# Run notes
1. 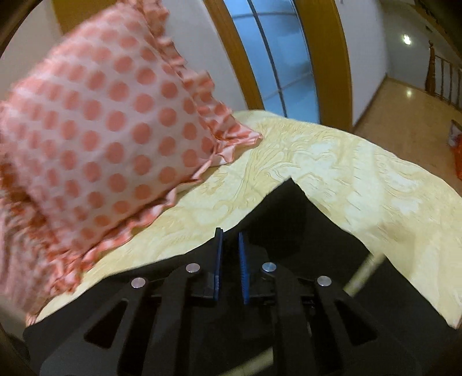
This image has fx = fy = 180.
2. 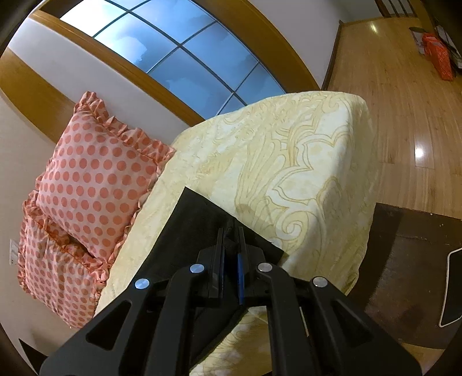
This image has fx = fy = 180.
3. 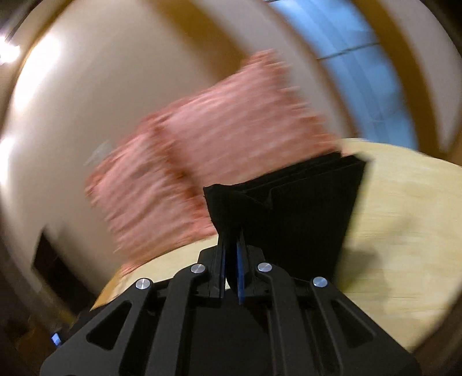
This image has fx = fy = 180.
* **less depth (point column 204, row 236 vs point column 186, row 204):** point column 204, row 236
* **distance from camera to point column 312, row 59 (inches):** 19.6
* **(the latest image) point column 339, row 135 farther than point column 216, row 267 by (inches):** 20.3
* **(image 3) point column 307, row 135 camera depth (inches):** 17.1
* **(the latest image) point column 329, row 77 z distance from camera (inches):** 20.5
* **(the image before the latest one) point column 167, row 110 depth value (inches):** 24.3
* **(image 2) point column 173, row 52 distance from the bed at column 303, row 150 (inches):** 44.7
